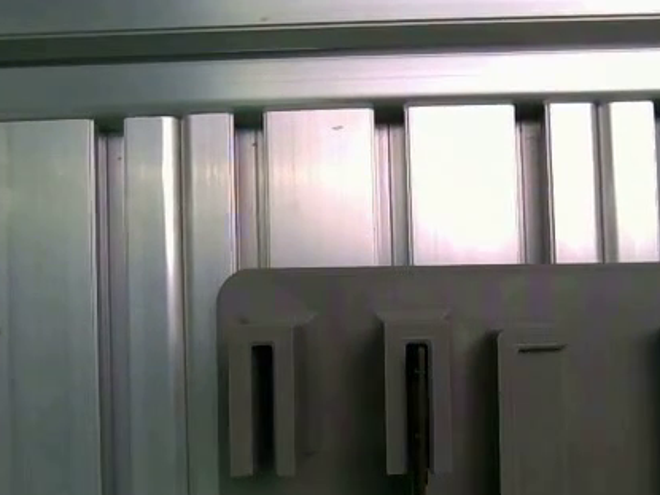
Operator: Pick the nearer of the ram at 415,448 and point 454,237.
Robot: The ram at 415,448 is closer to the camera.
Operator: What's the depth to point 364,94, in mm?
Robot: That's 180 millimeters.
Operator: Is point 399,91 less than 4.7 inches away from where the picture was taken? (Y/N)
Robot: N
